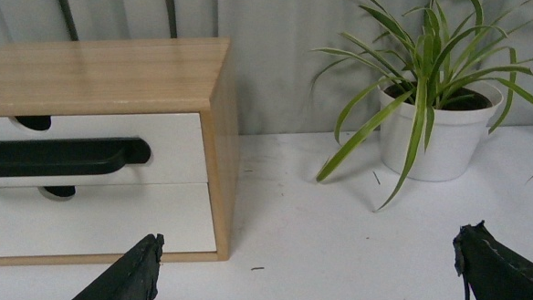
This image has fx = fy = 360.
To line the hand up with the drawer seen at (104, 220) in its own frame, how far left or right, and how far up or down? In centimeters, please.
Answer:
left 18.6 centimeters, down 19.3 centimeters
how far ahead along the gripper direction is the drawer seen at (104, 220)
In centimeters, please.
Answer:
23.6 centimeters
